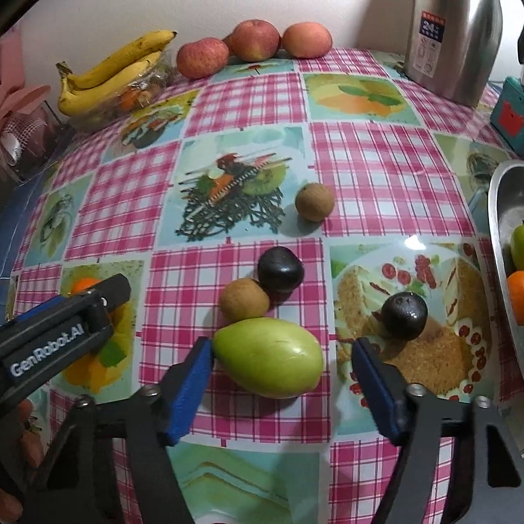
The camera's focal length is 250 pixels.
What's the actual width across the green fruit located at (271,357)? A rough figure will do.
2 in
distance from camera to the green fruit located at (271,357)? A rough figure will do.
4 in
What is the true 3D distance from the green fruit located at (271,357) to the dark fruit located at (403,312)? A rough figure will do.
3 in
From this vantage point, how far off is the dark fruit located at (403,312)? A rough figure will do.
4 in
